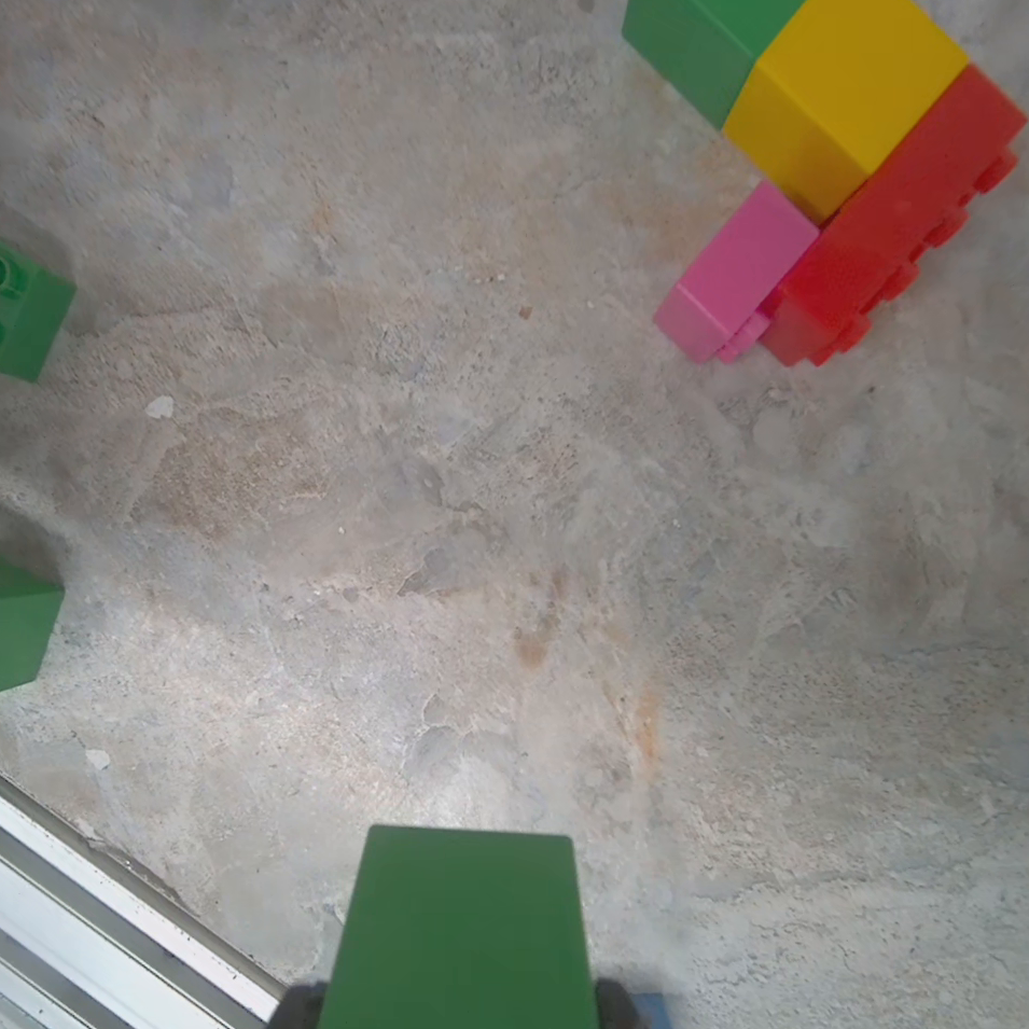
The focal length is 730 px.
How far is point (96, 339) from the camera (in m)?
0.234
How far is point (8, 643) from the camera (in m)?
0.225
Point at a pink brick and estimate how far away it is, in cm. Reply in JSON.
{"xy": [712, 321], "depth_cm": 18.7}
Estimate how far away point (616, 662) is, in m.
0.227
